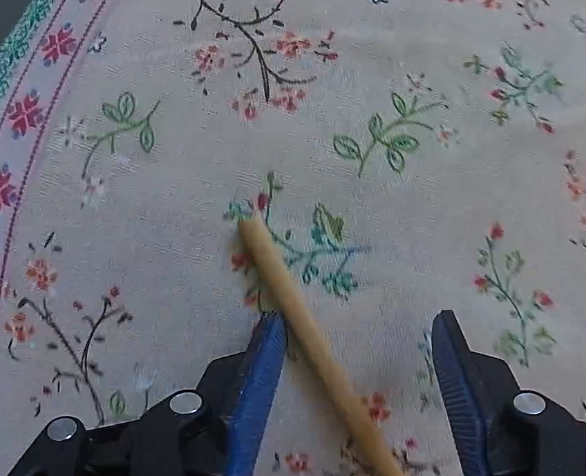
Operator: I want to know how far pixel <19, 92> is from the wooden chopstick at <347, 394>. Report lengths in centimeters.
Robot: about 16.3 centimeters
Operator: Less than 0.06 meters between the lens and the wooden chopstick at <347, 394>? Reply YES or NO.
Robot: NO
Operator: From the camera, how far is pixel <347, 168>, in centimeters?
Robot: about 14.1 centimeters
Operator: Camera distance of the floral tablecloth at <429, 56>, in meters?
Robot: about 0.144 meters
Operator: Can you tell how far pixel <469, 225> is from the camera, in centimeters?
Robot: about 14.2 centimeters
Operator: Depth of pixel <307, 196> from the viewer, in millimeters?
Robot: about 139 millimeters
